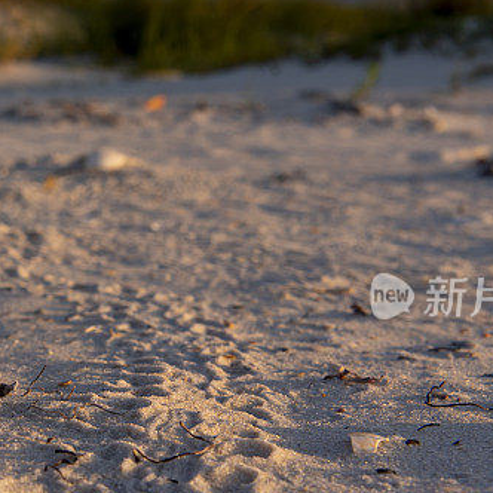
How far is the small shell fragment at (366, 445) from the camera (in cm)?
64.9
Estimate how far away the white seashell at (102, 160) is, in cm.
144.0
